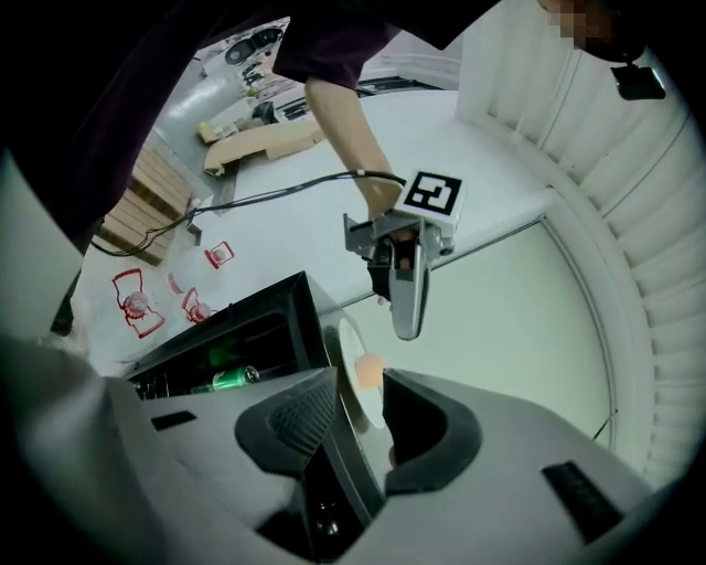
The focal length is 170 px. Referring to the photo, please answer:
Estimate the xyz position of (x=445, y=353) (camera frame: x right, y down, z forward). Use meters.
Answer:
(0.424, 0.340, 0.703)

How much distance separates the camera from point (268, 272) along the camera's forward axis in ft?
2.716

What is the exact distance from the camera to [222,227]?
103.8 cm

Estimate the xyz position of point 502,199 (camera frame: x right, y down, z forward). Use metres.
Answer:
(0.872, -0.495, 0.739)

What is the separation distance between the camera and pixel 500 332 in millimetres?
675

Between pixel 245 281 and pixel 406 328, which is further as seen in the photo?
pixel 245 281

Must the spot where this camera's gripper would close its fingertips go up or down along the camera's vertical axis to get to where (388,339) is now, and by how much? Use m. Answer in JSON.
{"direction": "down", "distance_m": 0.220}

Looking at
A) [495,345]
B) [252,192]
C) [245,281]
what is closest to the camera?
[495,345]

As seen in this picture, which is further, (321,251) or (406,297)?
(321,251)

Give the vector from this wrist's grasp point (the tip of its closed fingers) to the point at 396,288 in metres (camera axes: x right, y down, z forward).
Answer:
(0.052, -0.046, 0.075)

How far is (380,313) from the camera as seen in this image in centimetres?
80.4

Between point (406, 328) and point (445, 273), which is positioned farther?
point (445, 273)

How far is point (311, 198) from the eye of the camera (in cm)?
97.0

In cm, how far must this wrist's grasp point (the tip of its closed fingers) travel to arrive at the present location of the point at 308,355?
5.8

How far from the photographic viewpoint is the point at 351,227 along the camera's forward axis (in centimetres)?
22.4

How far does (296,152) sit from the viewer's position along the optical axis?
4.090 feet

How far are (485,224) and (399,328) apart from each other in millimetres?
846

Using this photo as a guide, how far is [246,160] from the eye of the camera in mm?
1420

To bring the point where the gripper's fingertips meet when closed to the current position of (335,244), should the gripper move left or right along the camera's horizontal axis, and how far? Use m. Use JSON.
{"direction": "left", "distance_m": 0.093}

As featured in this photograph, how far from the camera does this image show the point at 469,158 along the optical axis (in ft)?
2.945

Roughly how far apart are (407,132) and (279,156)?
115.7 centimetres

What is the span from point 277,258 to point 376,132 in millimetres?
1353

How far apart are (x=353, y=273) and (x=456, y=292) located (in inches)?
20.84

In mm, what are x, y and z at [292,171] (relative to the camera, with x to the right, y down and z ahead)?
(-497, -872, 1127)

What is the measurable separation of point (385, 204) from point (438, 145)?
136.2 cm

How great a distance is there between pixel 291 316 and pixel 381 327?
0.672m

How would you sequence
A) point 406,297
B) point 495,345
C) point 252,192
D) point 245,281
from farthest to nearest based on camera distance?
point 252,192, point 245,281, point 495,345, point 406,297
